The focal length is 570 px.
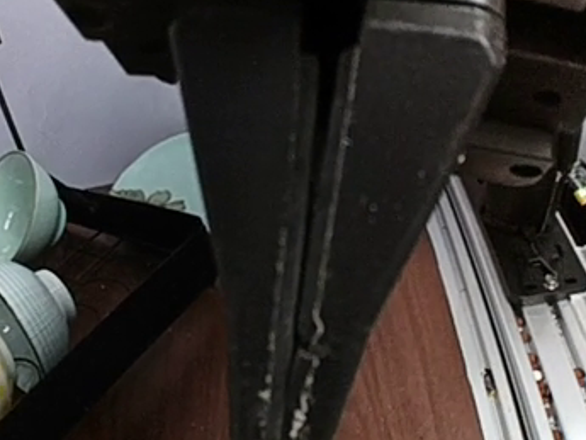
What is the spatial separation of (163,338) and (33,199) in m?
0.201

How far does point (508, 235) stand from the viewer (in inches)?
18.10

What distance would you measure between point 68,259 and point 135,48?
1.598 ft

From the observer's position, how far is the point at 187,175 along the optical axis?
0.617 metres

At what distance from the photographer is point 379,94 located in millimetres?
72

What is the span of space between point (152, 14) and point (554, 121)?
82 mm

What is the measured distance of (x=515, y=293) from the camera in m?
0.416

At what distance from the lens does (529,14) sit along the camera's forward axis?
0.090m

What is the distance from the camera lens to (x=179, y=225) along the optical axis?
0.464 meters

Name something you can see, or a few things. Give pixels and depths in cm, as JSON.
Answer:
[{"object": "black dish rack", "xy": [92, 355], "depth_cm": 35.2}]

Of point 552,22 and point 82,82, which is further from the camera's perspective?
point 82,82

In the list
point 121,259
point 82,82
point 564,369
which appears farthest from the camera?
point 82,82

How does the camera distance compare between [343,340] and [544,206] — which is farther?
[544,206]

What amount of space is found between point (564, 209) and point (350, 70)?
48.0cm

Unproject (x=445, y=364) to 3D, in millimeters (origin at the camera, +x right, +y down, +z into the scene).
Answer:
(109, 101, 385)

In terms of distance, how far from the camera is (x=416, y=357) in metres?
0.394

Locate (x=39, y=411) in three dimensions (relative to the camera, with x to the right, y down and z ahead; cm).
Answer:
(-15.8, 12.0, 32.0)

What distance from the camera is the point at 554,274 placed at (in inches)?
16.49
